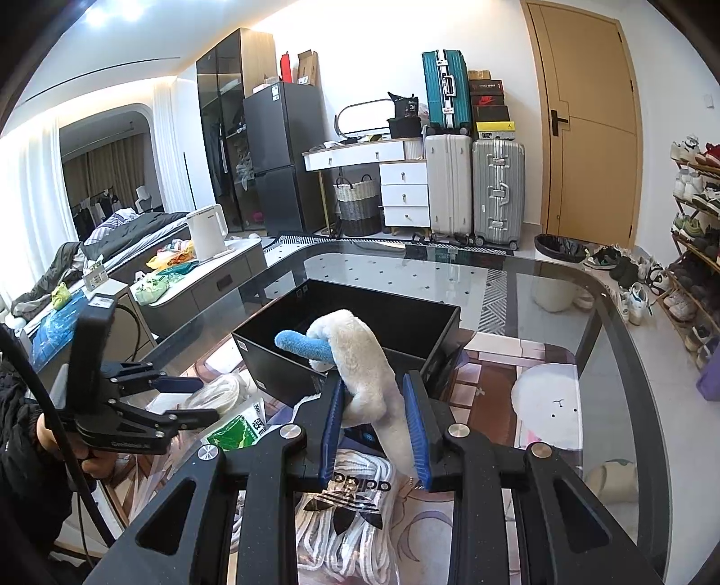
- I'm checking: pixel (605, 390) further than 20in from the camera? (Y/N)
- N.
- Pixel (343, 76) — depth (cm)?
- Its depth is about 176cm.
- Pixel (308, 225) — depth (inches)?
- Roughly 90in.
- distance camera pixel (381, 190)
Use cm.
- About 186cm from the camera.
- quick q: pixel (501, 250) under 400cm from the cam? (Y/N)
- Y.
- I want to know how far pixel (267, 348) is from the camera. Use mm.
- Approximately 270mm.
